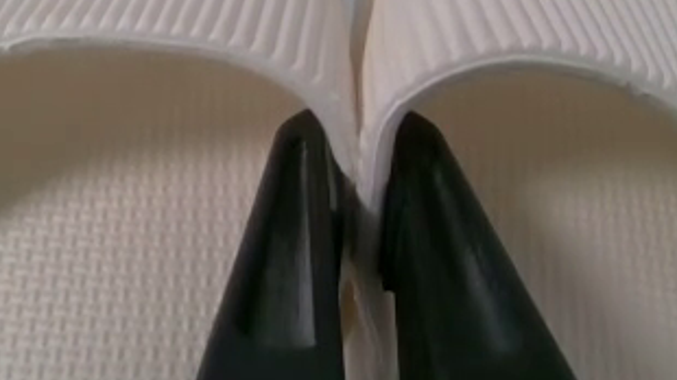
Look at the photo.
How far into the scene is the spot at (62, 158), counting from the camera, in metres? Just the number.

0.162

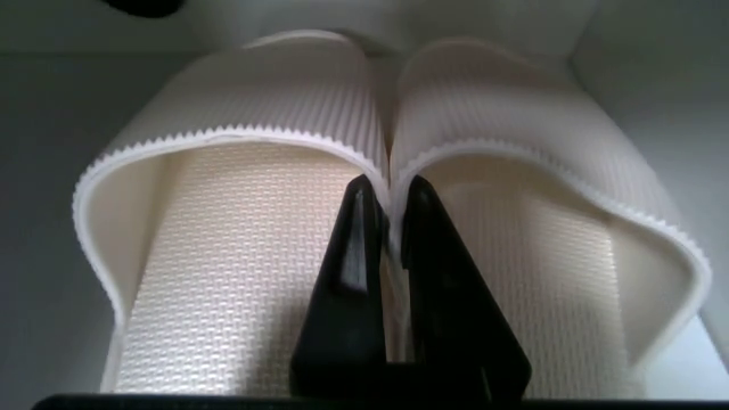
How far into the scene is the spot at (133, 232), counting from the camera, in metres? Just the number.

0.143

